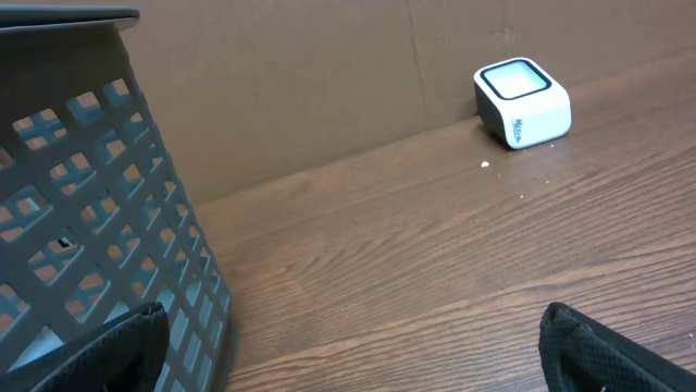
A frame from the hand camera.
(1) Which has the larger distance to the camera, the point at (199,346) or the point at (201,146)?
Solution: the point at (201,146)
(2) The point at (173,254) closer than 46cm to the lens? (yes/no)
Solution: yes
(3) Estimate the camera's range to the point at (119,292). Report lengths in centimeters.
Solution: approximately 18.3cm
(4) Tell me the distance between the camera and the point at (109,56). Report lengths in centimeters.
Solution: approximately 20.4cm
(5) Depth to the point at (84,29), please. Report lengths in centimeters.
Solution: approximately 18.2cm
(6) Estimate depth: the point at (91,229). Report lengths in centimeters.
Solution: approximately 17.5cm
